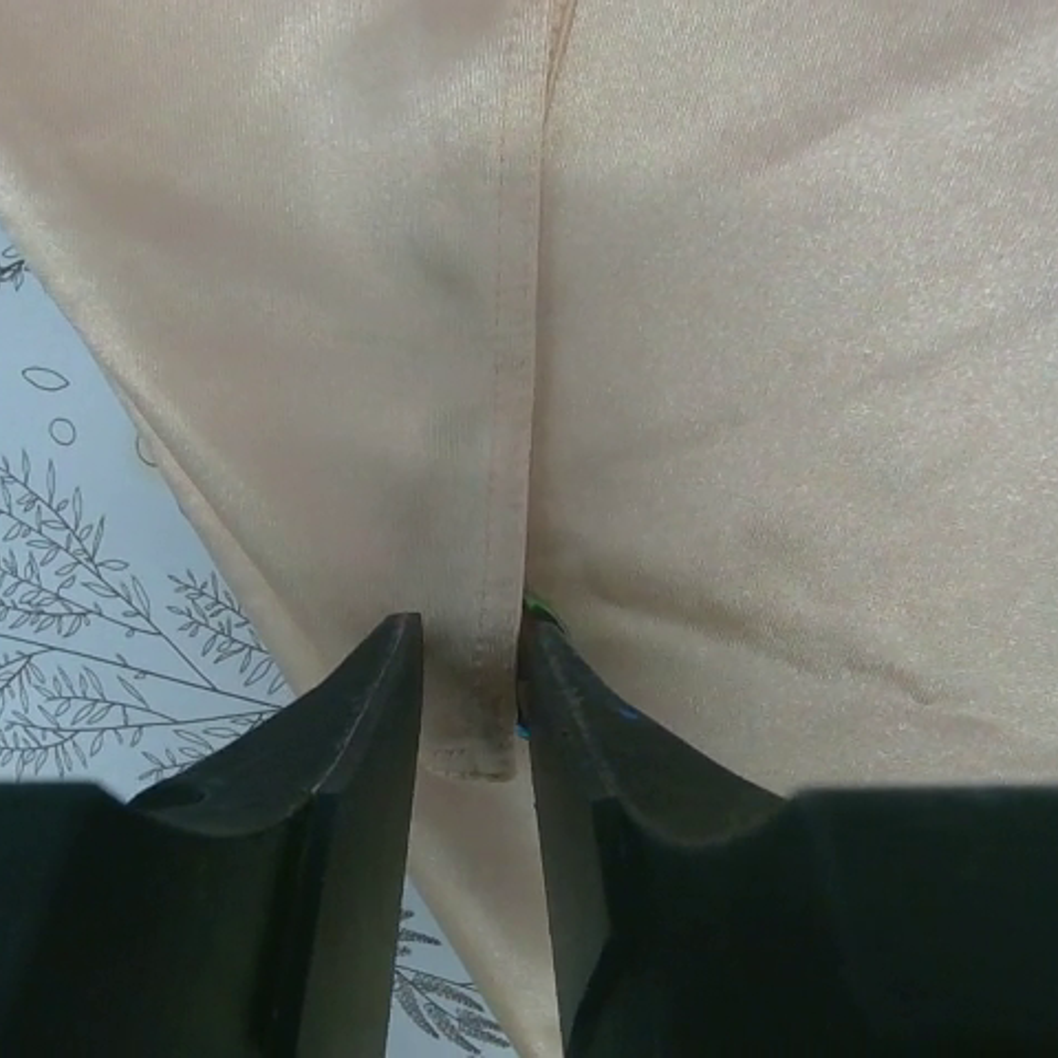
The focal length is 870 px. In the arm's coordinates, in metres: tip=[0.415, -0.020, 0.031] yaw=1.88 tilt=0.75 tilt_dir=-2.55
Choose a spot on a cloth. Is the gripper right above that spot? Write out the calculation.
Cloth: at (757, 329)
Going straight down, the gripper lands at: (477, 635)
Gap right in the image ≈ 0.045 m
Gap up in the image ≈ 0.052 m
Image right, in the arm's axes = (cos(yaw), sin(yaw)) = (cos(1.88), sin(1.88)) = (-0.304, 0.953)
Image up, in the arm's axes = (-sin(yaw), cos(yaw)) = (-0.953, -0.304)
Move = gap right * image right + gap up * image up = 0.045 * (-0.304, 0.953) + 0.052 * (-0.953, -0.304) = (-0.063, 0.027) m
New position = tip + move = (0.415, -0.020) + (-0.063, 0.027) = (0.352, 0.007) m
Distance to move = sqrt((-0.063)^2 + 0.027^2) = 0.069 m
Lined up (within 0.02 m)? 0.069 >= 0.02, so no
